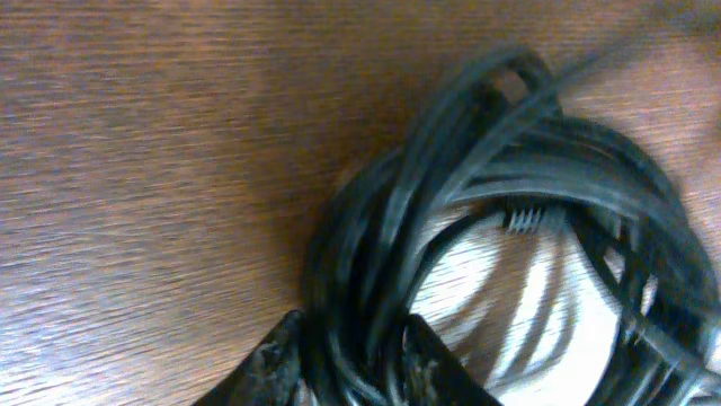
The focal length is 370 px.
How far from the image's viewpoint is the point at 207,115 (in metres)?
0.084

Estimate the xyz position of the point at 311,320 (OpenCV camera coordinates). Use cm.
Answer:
(-1.3, 3.0, 9.4)

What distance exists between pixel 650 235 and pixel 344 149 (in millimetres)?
103

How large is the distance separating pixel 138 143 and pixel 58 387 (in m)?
0.063

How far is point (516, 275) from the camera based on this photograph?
0.395 feet

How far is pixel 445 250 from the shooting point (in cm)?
10.5

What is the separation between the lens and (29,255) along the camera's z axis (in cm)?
7.9

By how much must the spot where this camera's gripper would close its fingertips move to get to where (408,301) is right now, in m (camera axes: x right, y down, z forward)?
(0.013, -0.008, 0.002)

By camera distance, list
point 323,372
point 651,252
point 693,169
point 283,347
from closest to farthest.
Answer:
point 283,347, point 323,372, point 651,252, point 693,169

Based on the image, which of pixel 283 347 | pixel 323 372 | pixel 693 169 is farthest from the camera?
pixel 693 169

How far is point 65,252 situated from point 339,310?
6.4 centimetres

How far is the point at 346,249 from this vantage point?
3.65 inches

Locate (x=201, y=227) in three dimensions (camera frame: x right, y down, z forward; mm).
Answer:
(-39, 6, 90)

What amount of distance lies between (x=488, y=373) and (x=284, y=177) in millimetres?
98

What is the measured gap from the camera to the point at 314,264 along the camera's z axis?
0.317 ft

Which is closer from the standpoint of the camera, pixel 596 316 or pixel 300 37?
pixel 300 37

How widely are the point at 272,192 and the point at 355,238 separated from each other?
0.024 m

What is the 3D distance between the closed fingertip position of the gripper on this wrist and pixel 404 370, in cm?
1.6

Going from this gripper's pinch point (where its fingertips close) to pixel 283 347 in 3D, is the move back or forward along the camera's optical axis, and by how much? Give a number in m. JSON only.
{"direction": "back", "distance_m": 0.022}

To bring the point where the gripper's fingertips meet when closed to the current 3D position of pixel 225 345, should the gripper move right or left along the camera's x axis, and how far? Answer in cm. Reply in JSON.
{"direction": "left", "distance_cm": 3.6}

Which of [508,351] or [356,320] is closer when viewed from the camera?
[356,320]

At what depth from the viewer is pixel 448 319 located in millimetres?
115

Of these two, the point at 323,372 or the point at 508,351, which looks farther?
the point at 508,351

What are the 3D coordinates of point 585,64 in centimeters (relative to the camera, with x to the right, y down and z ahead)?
(7.1, -4.4, 11.6)

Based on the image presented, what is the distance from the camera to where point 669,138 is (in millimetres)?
136

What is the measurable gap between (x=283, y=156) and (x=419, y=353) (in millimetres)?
57

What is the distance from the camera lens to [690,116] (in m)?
0.137
